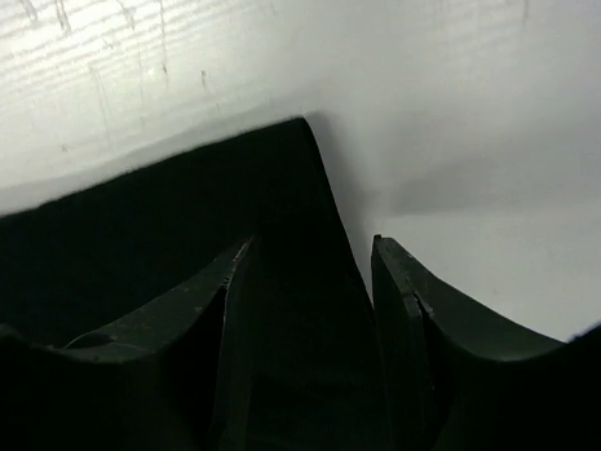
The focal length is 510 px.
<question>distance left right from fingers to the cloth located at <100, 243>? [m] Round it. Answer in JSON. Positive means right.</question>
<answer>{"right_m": -0.07}</answer>
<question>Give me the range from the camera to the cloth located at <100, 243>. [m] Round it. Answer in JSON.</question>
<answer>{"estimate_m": 0.18}</answer>
